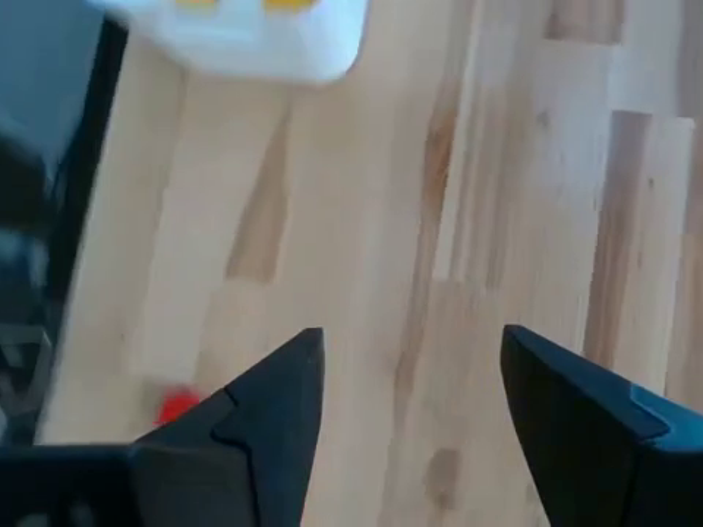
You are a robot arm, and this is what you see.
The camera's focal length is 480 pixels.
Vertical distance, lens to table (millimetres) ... 273
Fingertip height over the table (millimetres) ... 162
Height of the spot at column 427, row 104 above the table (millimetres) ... 0
